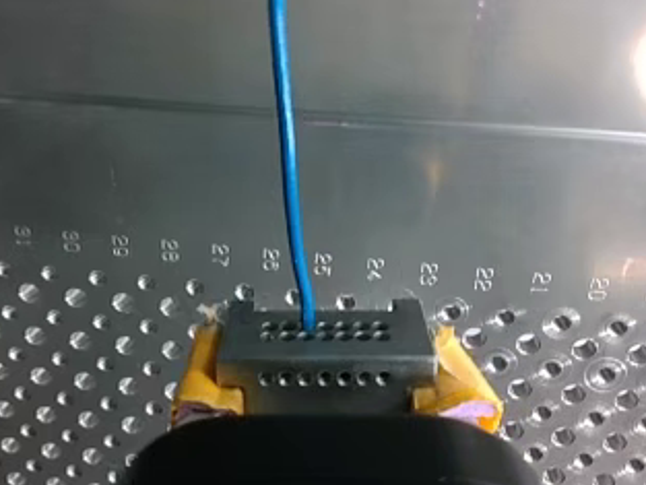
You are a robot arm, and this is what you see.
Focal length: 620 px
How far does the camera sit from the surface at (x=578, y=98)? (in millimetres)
Around 205 mm.
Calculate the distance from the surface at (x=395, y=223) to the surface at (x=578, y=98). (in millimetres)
Around 73 mm.
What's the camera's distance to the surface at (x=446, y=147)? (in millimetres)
Around 215 mm.
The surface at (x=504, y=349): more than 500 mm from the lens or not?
No.
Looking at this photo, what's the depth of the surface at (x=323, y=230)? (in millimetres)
Around 231 mm.
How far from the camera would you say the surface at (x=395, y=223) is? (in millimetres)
Around 227 mm.
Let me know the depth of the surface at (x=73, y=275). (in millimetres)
Around 250 mm.
